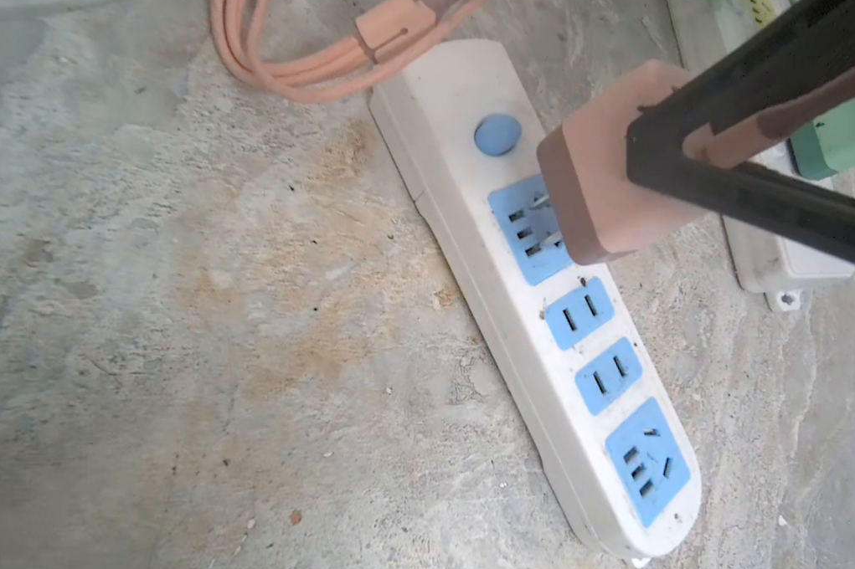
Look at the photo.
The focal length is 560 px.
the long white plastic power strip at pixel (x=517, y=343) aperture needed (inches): 2.2
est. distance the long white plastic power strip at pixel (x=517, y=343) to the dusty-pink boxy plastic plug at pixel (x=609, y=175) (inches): 2.4
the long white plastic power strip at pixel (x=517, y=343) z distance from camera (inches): 7.8
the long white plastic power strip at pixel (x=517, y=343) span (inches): 7.3
